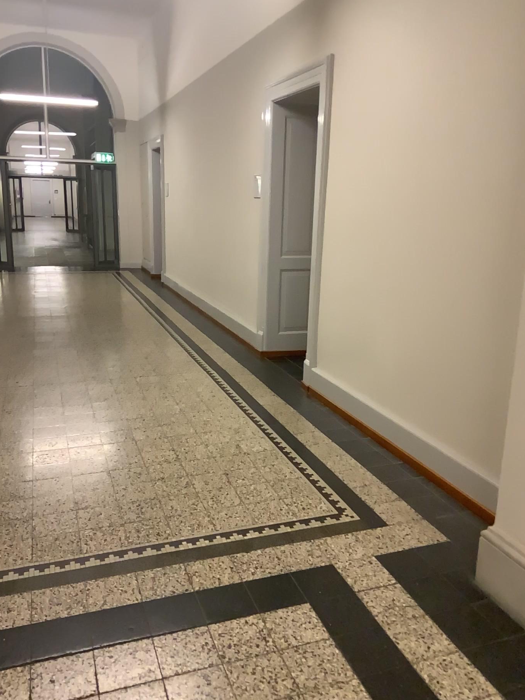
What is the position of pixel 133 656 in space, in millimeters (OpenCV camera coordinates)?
(-435, 1028, 2077)

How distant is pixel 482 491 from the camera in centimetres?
303

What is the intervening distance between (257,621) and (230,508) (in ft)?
2.78

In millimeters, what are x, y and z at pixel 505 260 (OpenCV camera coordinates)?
(1130, -417, 2838)

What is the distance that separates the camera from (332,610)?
7.61 feet

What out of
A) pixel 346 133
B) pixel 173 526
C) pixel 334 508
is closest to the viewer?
pixel 173 526

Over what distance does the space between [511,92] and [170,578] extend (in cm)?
257

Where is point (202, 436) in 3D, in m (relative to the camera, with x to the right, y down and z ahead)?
(-0.39, 0.56, 3.95)

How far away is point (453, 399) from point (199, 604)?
172cm

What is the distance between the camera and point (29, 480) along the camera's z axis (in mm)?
3290

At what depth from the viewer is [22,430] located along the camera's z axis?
12.9ft

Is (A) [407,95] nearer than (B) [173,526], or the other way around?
(B) [173,526]

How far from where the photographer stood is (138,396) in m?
4.64

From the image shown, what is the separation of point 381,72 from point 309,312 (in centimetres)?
188

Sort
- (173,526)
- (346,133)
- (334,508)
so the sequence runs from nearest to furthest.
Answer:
(173,526) < (334,508) < (346,133)

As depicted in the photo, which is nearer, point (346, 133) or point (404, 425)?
point (404, 425)

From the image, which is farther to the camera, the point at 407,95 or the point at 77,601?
the point at 407,95

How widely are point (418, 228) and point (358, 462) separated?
1404 mm

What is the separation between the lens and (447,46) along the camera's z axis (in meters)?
3.15

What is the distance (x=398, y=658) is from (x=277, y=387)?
2.98 meters

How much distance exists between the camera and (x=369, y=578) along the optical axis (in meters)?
2.52

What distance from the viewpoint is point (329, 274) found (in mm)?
4583

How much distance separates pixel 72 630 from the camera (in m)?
2.19
